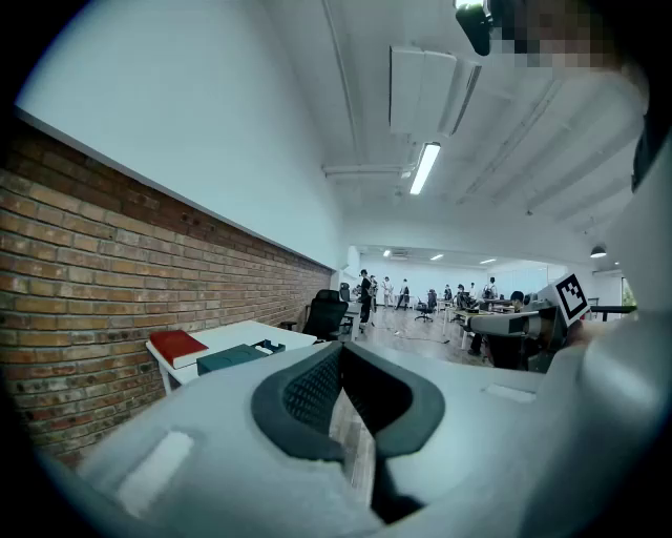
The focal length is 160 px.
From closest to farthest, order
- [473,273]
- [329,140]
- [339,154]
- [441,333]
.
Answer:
[329,140] → [339,154] → [441,333] → [473,273]

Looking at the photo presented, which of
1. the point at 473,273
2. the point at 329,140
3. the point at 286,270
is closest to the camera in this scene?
the point at 286,270

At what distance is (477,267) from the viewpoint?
15.766 ft

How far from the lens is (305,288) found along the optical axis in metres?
2.26

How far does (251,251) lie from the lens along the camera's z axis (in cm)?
117.5

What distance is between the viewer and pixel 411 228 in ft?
10.88

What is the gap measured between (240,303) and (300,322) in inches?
48.30

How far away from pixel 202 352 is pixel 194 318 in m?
0.35

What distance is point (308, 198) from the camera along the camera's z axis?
180.8cm

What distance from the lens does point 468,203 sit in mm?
3110

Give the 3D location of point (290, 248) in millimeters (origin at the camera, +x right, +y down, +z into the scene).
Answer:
(-470, -169, 1533)

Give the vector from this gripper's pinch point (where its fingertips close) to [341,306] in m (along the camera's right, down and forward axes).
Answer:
(0.046, 0.466, 1.859)

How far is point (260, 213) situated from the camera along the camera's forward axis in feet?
3.47

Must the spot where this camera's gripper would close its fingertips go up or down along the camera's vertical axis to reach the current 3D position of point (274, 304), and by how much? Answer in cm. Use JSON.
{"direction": "down", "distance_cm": 34.6}

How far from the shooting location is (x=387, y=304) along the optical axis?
5.43 meters

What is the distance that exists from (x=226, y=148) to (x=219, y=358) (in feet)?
3.40

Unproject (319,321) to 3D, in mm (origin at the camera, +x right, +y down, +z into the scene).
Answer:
(-225, 704, 1930)

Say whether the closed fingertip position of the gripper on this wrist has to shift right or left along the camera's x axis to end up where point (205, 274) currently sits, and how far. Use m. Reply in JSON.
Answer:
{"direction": "left", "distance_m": 0.796}

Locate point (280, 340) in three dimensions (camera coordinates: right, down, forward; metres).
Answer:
(-0.353, 0.472, 0.901)

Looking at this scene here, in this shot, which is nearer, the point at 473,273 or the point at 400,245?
the point at 400,245

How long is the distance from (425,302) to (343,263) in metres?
3.56

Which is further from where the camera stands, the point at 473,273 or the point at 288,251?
the point at 473,273

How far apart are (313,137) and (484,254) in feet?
13.57

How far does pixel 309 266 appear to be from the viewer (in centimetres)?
236.2

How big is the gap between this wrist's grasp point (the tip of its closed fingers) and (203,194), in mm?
922

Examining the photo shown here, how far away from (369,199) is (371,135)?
166.7 centimetres
